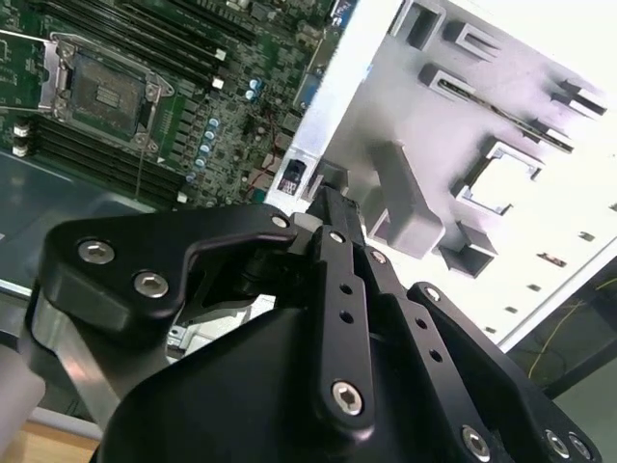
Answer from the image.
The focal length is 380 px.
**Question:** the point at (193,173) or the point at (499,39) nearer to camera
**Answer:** That's the point at (499,39).

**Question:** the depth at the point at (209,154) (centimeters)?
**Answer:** Depth: 35 centimetres.

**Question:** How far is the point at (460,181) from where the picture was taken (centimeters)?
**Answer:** Looks like 37 centimetres.

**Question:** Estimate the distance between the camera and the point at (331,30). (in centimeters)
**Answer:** The camera is 20 centimetres from the point at (331,30).

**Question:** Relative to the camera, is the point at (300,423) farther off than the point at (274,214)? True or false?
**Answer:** False

